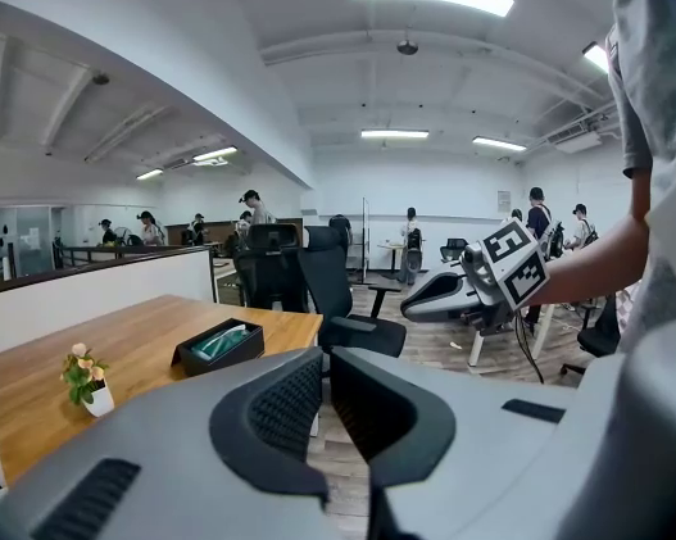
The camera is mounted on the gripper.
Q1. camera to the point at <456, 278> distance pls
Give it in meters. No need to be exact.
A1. I'd say 0.26 meters.

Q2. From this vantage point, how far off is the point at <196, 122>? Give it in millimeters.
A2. Estimated at 2715 millimeters.

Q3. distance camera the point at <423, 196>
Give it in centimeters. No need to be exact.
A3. Around 421 centimeters.

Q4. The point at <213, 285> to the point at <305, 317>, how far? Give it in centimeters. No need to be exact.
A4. About 109 centimeters.

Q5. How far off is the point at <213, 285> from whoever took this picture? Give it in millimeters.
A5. Around 1448 millimeters.

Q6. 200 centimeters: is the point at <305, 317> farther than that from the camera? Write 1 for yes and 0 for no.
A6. 0

